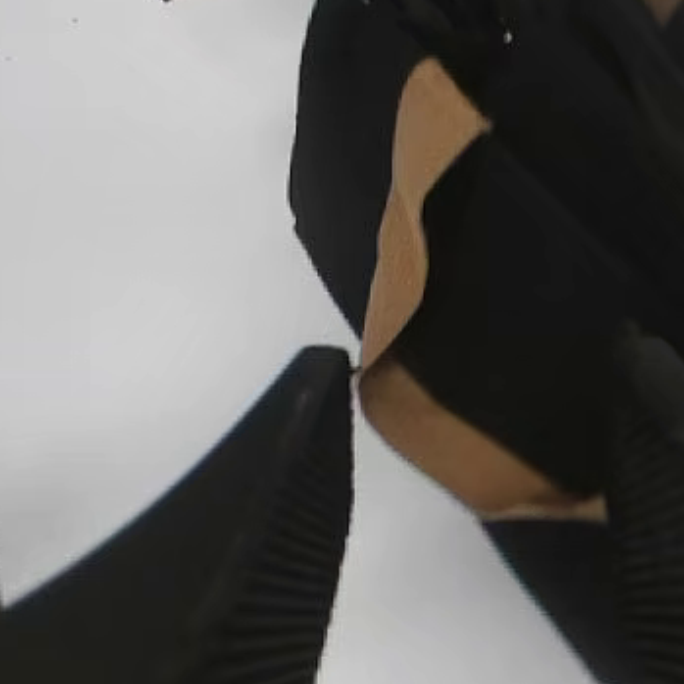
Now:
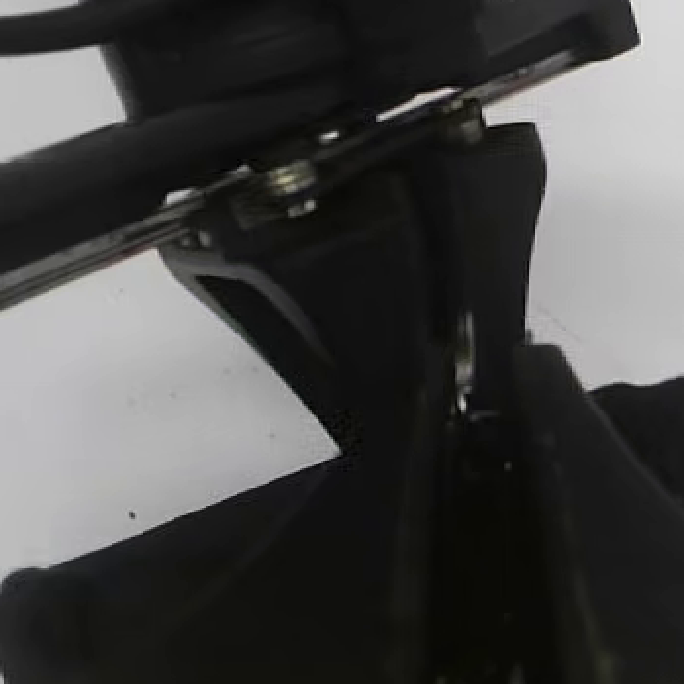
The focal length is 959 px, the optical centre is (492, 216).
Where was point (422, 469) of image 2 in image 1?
on the gripper
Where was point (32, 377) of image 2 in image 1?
[252, 95]
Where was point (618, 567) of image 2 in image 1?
on the gripper
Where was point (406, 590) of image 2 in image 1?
on the gripper
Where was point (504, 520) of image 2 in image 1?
on the gripper
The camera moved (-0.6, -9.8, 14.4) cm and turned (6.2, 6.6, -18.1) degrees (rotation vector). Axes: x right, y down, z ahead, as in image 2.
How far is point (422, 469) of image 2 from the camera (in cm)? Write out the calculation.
In image 1: it moves with the camera, so can't triangulate
Depth by eye ≈ 8.8 cm
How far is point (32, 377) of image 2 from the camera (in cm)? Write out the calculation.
In image 1: (252, 95)
Lens distortion: small
Without the rotation = (252, 95) rotated by (-6.2, -6.6, 18.1) degrees = (171, 108)
Parallax in y = 108 - 377 = -269 px
Pixels from centre = 108 - 216 = -108 px
Depth = (focal length · move down - pixels from centre · move ahead) / parallax = (959 · (-9.8) - (-108) · 14.4) / (-269) = (-9398.2 - (-1555.2)) / (-269) = -7843 / (-269) = 29.2 cm
